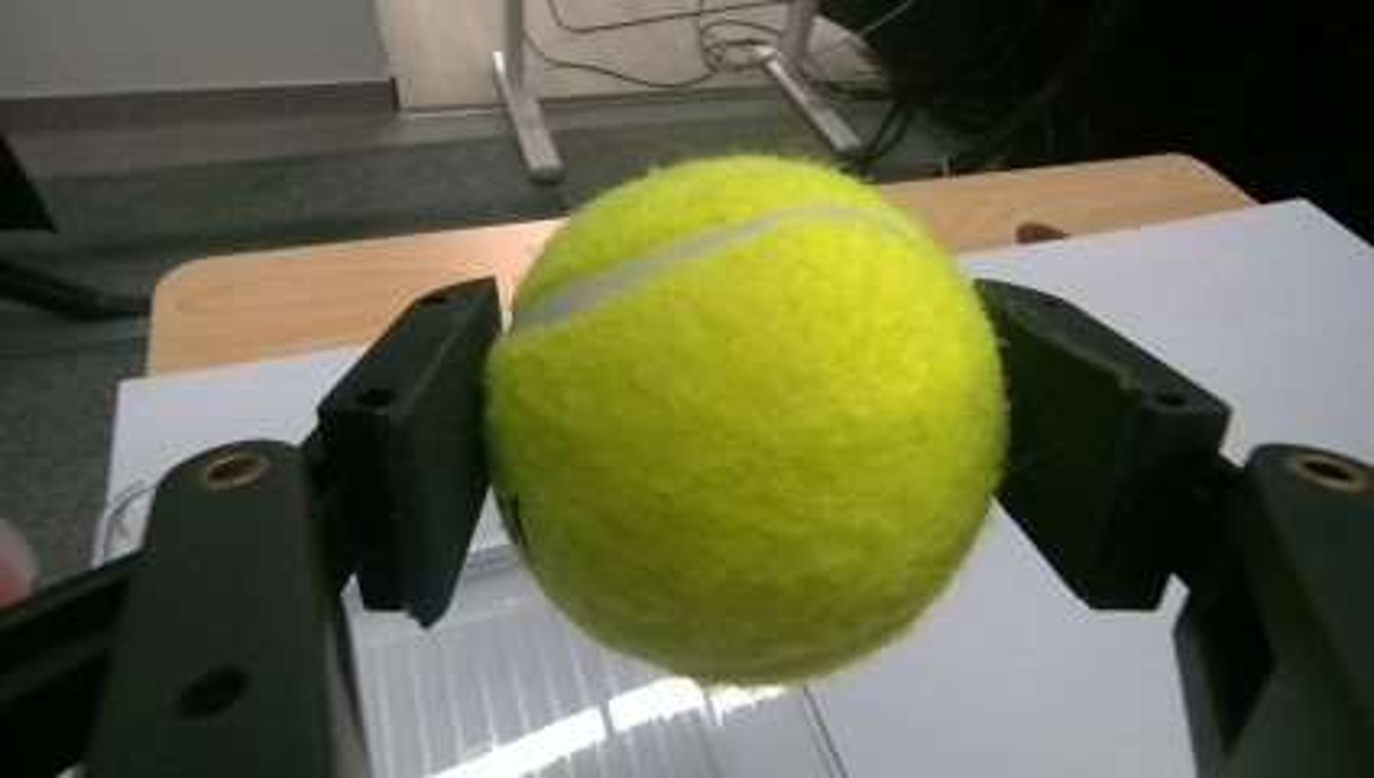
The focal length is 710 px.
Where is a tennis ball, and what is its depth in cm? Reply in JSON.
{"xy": [746, 400], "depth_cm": 7.4}
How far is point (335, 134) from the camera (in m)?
1.536
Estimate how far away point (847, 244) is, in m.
0.080
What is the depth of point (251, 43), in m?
1.444
